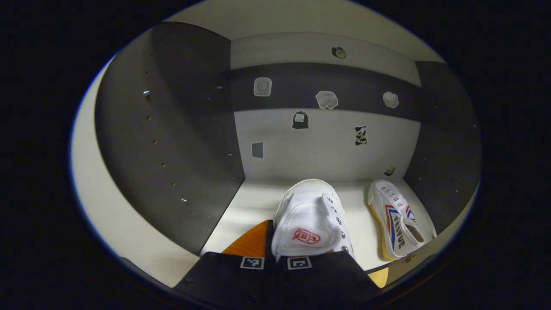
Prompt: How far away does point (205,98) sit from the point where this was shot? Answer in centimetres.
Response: 18.4 cm

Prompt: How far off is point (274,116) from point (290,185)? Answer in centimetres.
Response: 19.7 cm

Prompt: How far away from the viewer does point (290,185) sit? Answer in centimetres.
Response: 34.6 cm

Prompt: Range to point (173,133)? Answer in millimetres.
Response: 133 mm

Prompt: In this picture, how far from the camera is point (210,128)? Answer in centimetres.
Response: 21.1 cm

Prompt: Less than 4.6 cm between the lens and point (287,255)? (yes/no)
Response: no

